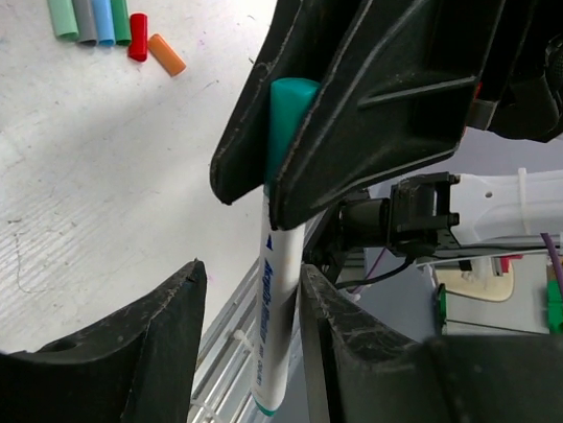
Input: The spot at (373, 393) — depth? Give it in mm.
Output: 48 mm
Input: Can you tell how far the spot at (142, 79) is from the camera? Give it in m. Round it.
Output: 0.29 m
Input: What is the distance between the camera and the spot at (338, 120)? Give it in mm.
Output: 94 mm
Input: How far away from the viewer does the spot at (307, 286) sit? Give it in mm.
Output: 118 mm
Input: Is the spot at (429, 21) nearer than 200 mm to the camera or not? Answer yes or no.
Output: Yes
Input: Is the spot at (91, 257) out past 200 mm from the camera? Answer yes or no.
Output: Yes
